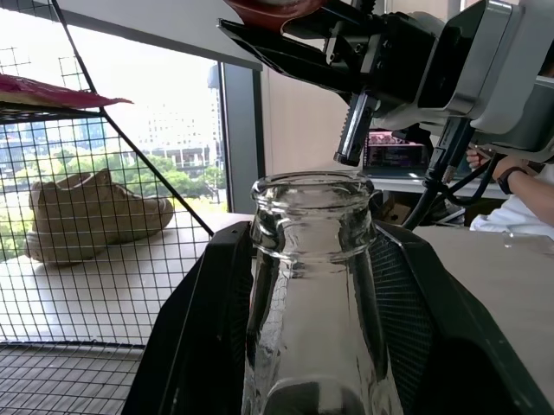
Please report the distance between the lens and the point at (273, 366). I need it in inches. 3.2in
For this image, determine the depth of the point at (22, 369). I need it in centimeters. 26.2cm
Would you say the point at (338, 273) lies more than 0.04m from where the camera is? Yep
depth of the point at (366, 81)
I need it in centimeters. 16.3cm
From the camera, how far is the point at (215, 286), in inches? 2.7in
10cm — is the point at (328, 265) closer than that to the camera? Yep
